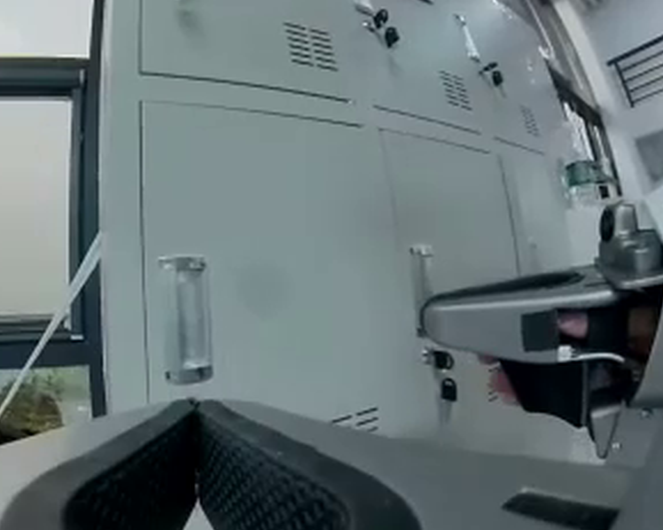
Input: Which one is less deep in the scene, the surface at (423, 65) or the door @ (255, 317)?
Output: the door @ (255, 317)
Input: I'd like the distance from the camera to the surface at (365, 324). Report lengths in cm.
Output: around 38.1 centimetres
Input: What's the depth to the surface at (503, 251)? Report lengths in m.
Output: around 0.572 metres
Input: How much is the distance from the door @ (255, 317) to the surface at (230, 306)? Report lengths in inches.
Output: around 1.0 inches
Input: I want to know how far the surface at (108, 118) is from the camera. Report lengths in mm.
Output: around 234 millimetres
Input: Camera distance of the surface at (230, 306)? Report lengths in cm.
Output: around 28.9 centimetres
